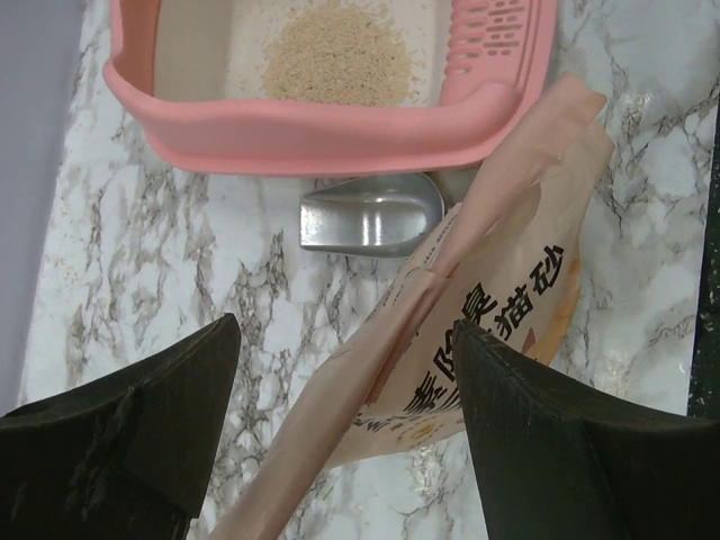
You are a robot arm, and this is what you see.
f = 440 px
Please tell me the depth of the surface at (214,182) as seen from the camera.
Options: 18.3 cm | 11.3 cm | 48.8 cm | 29.9 cm
-> 48.8 cm
For this image, is the surface at (462,251) less than 24 cm away from the camera?
Options: No | Yes
-> Yes
How far from the camera would you say the surface at (369,68) is?
Options: 21.0 cm | 43.8 cm
-> 43.8 cm
